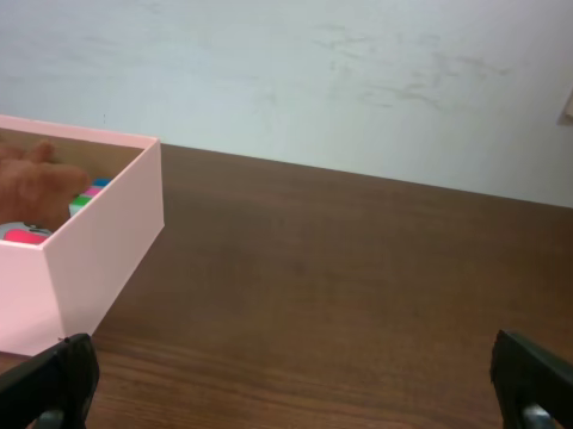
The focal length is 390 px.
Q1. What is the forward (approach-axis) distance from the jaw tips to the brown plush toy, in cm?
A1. 23.3 cm.

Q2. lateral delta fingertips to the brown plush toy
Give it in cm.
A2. Left 22.8 cm.

